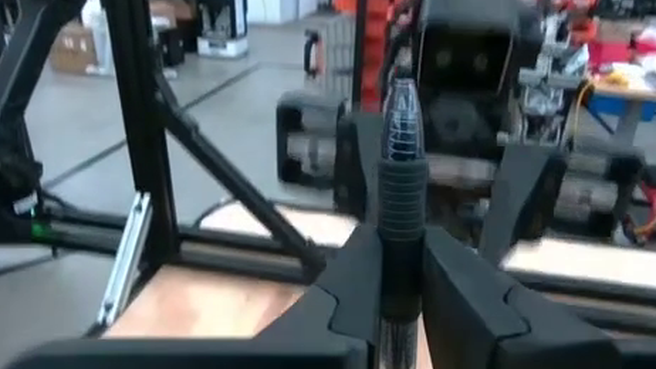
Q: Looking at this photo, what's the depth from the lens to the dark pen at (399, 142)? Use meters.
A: Roughly 0.091m.
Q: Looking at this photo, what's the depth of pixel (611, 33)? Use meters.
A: Roughly 2.036m.
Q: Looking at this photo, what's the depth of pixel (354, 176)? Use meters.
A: Roughly 0.230m.
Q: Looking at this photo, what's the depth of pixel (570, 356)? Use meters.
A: Roughly 0.042m.
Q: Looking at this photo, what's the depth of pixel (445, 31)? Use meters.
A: Roughly 0.209m.
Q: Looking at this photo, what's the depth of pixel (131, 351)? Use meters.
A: Roughly 0.036m.
